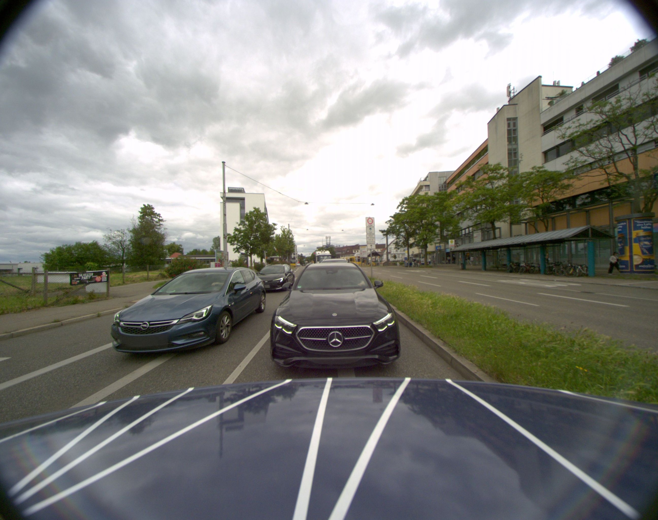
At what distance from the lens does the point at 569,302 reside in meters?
9.23

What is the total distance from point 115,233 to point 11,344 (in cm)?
5259

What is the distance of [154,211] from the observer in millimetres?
53413

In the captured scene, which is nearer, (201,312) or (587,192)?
(201,312)

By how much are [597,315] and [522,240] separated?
17.2m

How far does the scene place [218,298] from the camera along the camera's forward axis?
469 cm

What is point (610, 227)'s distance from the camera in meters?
20.8

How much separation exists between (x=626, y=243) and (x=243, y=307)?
2359cm

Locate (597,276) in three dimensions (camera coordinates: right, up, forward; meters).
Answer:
(19.92, -1.06, 17.25)

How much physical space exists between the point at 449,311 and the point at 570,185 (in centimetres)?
2742

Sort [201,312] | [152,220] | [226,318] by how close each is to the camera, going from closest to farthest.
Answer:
[201,312]
[226,318]
[152,220]

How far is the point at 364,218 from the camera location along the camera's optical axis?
14008mm

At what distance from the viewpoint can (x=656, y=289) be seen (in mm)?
11504

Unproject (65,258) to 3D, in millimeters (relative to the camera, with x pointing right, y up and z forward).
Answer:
(-40983, 691, 35783)

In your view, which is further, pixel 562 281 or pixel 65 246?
pixel 65 246

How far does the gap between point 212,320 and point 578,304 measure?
12.7 m

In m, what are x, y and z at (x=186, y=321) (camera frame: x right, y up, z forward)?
(-2.37, -0.97, 3.81)

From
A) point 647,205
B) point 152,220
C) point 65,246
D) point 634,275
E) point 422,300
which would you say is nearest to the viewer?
point 422,300

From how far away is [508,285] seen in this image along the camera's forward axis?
15.1 meters

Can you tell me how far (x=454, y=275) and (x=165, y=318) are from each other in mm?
25098

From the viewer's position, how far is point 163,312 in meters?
4.01

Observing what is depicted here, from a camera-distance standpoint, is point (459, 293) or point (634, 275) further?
point (634, 275)

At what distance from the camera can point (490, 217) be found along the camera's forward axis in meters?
25.4
